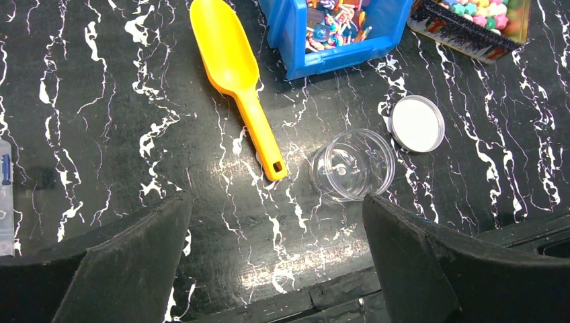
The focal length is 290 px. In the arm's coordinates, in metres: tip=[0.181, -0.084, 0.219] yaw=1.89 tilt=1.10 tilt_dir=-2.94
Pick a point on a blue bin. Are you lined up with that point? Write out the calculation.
Blue bin: at (288, 30)
Going straight down, the gripper lands at: (238, 213)
Gap right in the image ≈ 0.045 m
Gap up in the image ≈ 0.212 m
Image right, in the arm's axes = (cos(yaw), sin(yaw)) = (cos(1.89), sin(1.89)) = (-0.314, 0.949)
Image up, in the arm's axes = (-sin(yaw), cos(yaw)) = (-0.949, -0.314)
Move = gap right * image right + gap up * image up = 0.045 * (-0.314, 0.949) + 0.212 * (-0.949, -0.314) = (-0.215, -0.024) m
Target = tip + move = (0.181, -0.084) + (-0.215, -0.024) = (-0.034, -0.108) m
Length of the move = sqrt((-0.215)^2 + (-0.024)^2) = 0.216 m
Lined up (within 0.02 m)? 0.216 >= 0.02, so no
